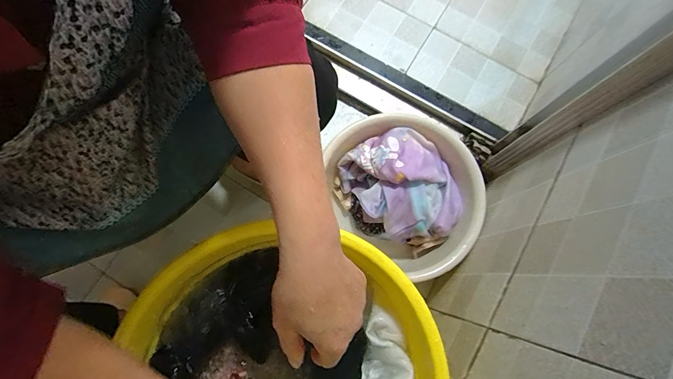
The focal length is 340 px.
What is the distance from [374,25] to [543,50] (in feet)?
1.36

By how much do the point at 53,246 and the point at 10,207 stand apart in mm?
73

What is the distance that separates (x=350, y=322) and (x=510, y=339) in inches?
8.07

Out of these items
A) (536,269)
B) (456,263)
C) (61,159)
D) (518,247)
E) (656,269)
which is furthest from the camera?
(456,263)

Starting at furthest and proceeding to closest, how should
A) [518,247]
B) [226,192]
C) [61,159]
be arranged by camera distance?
[226,192], [518,247], [61,159]

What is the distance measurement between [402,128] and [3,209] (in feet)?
1.96

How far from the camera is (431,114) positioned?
76.9cm

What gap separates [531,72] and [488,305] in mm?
623

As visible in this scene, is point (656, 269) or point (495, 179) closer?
point (656, 269)

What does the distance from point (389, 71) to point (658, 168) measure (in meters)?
0.59

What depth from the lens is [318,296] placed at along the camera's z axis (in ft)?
0.85

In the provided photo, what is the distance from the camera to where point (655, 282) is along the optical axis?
0.25 metres

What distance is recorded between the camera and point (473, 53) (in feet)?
2.69

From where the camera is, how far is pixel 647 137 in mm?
351

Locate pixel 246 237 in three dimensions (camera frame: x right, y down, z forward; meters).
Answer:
(-0.106, 0.057, 0.401)

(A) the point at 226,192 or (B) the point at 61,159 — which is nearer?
(B) the point at 61,159

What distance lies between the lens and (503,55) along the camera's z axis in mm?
824

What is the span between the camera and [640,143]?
35.8cm

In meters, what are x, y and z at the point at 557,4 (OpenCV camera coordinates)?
(0.572, -0.478, 0.877)

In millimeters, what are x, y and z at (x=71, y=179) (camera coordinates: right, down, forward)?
(-266, -10, 341)

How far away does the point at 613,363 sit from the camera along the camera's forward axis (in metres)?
0.24

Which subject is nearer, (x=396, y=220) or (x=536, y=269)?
(x=536, y=269)

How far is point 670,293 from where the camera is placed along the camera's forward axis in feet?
0.76
